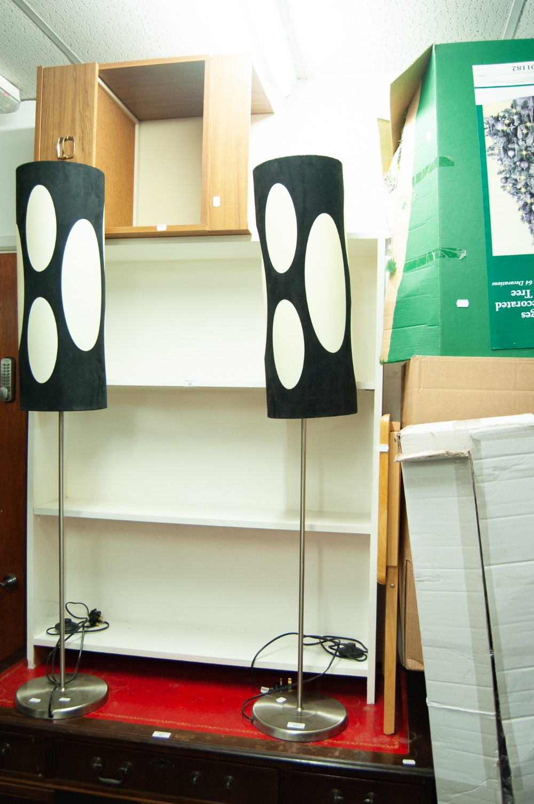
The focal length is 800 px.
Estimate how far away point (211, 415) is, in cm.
255.6
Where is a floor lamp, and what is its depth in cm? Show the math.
Position in the image: (304, 360)
Edges: (304, 159), (304, 738)
Size in the image = 738 - 159 = 579 px
Actual size: about 144.3 cm
Distance from the camera = focal length * actual size / size in the image = 800 * 144.3 / 579 = 199.4 cm
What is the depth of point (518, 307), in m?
1.930
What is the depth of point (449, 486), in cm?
177.2
